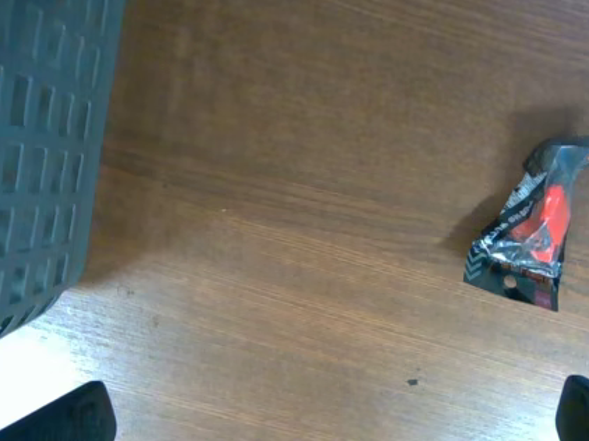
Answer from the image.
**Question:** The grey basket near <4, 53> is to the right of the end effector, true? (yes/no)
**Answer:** no

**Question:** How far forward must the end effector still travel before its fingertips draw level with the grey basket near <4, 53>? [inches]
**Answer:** 6.8 in

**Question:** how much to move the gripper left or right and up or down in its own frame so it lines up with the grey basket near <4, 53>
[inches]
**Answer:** 6.6 in left / 2.3 in up

